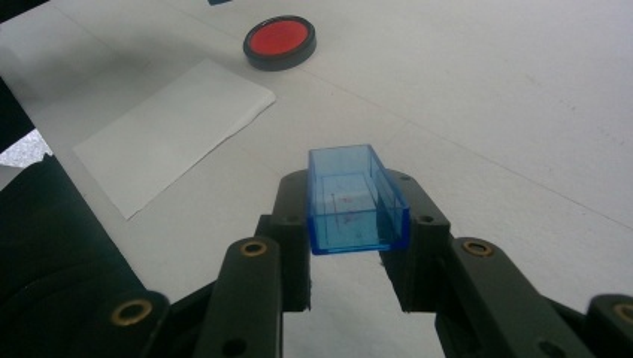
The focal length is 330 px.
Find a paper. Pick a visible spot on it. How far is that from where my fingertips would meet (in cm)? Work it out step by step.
Where the fingertips would meet: pixel (341, 197), depth ≈ 11.2 cm
Paper: pixel (141, 152), depth ≈ 26.1 cm
Ahead = object depth - fingertip depth = 26.1 - 11.2 = 14.9 cm
Right of the fingertips ≈ -15.0 cm
Down from the fingertips ≈ -2.7 cm
Total distance = √(ahead² + right² + down²) = √(14.9² + (-15.0)² + (-2.7)²) = 21.3 cm
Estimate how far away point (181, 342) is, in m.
0.060
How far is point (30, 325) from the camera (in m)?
0.187
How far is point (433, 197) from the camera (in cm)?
19.6
